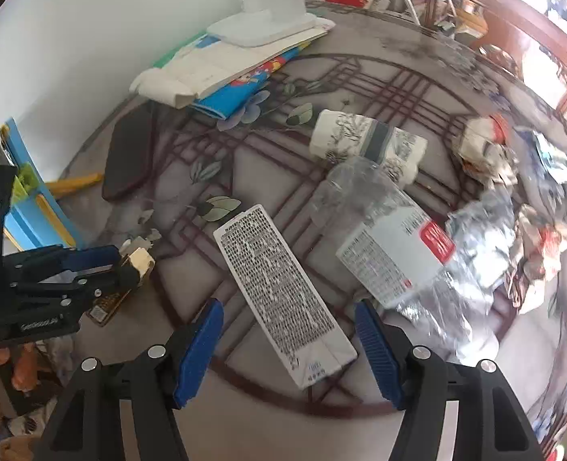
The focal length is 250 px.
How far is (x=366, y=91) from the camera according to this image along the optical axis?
0.254m

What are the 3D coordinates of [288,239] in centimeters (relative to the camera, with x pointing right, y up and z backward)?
(0.4, -0.7, -20.0)

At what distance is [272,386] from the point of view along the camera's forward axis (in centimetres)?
15.9

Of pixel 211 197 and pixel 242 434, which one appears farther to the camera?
pixel 211 197

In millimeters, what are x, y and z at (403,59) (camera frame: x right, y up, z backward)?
(180, 265, -279)

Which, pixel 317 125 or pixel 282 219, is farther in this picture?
pixel 282 219

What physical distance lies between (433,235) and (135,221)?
0.270 meters

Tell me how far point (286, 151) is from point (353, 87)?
0.132 m

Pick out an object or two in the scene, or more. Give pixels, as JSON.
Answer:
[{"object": "crushed clear bottle", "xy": [393, 252]}, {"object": "white milk carton", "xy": [281, 292]}]

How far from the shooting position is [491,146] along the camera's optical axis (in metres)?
0.140

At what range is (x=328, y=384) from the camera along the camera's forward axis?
15.3 centimetres

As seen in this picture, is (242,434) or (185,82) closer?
(242,434)

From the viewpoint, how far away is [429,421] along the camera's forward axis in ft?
0.134

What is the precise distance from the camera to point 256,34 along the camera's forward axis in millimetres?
291

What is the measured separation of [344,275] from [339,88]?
0.729 feet

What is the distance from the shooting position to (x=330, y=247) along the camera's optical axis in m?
0.192

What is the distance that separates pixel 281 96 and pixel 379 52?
0.190 meters

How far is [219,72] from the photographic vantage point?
269 millimetres
